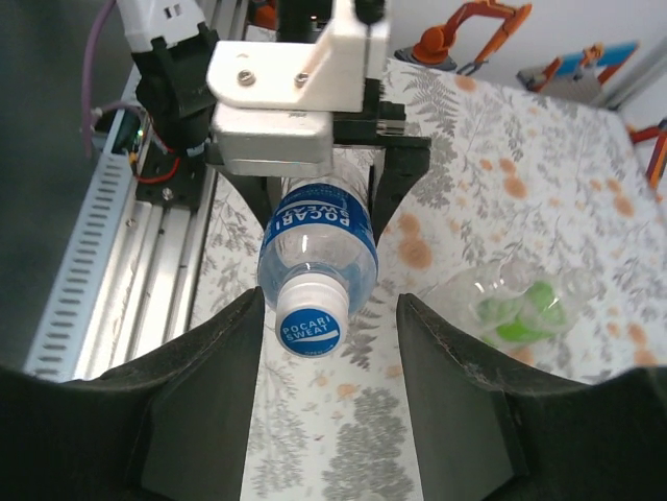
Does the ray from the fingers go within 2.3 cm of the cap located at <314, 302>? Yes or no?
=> Yes.
